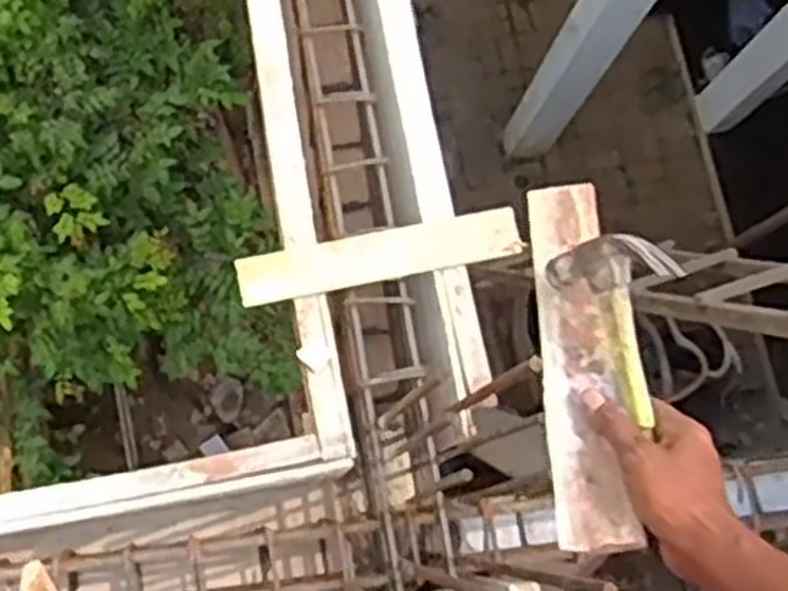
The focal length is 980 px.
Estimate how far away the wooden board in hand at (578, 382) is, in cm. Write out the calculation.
Endpoints: (555, 186), (604, 553)
Physical size ~ 29.1 cm
Size in pixels = sqrt((604 - 555)**2 + (553 - 186)**2) = 370 px
Depth = focal length * physical size / size in pixels = 980 * 29.1 / 370 = 77.1 cm
